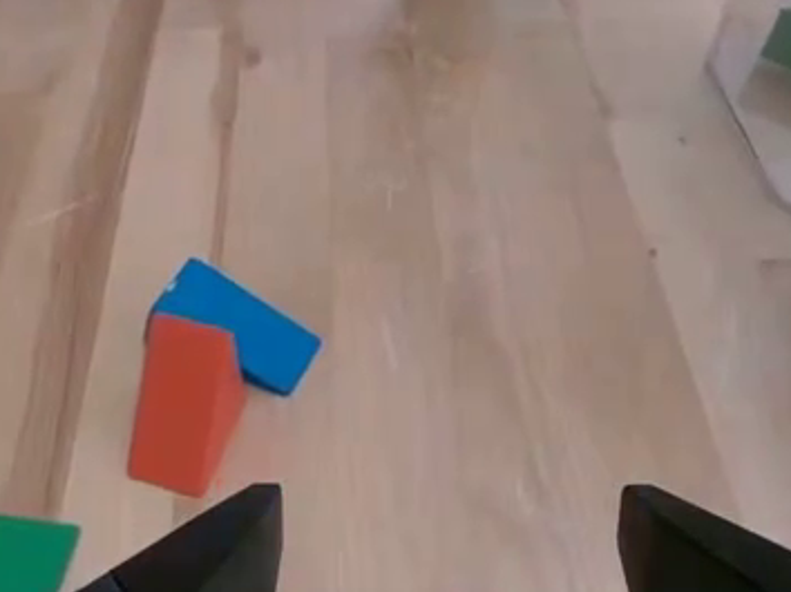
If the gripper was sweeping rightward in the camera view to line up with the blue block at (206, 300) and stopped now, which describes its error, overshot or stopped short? Overshot
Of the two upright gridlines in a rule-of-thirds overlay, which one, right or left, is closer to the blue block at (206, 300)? Left
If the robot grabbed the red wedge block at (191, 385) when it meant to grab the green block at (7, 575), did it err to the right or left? Right
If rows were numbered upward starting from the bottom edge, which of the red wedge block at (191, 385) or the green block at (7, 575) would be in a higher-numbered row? The red wedge block
